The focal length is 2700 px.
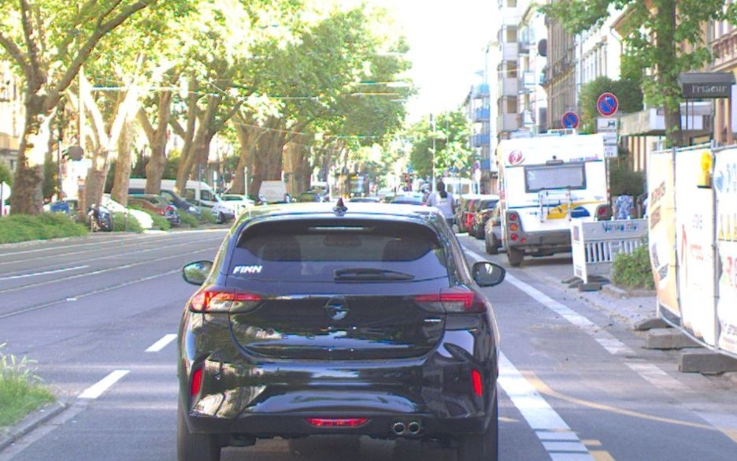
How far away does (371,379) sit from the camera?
13380 mm

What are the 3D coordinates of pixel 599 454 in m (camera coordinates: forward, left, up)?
(15.88, -1.36, -1.31)

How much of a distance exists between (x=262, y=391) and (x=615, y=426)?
5.01 meters

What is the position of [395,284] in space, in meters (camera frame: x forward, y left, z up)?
(13.51, -0.13, -0.27)

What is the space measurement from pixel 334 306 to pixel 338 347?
22 centimetres

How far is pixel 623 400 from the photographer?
2023 centimetres

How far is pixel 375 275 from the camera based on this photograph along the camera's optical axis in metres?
13.6

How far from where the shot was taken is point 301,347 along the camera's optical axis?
1347cm

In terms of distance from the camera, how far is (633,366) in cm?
2431

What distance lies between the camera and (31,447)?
1578 cm

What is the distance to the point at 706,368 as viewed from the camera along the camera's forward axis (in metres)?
23.5

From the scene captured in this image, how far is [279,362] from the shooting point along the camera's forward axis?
13.4 m

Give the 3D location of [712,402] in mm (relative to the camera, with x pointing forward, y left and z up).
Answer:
(20223, -2587, -1282)

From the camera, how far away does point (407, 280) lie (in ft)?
44.2
